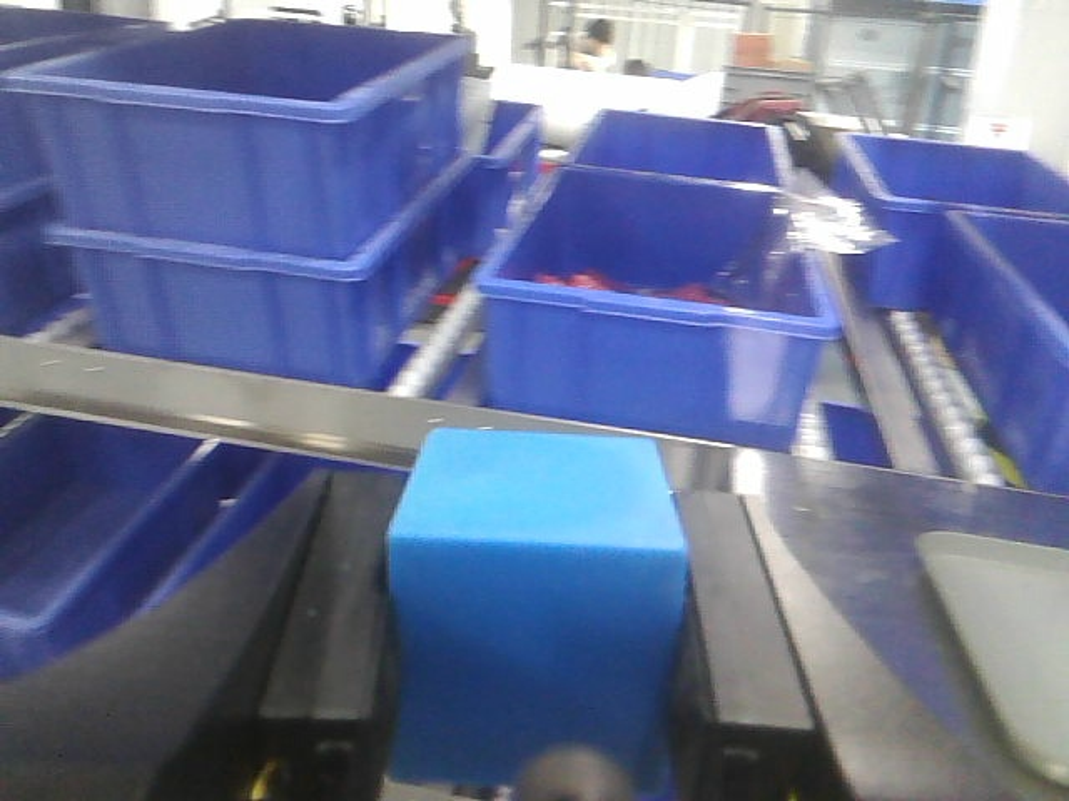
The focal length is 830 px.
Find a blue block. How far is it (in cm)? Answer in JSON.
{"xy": [540, 549], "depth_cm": 9.1}
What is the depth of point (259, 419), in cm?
85.6
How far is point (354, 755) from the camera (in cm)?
8.0
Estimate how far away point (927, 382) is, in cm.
104.9
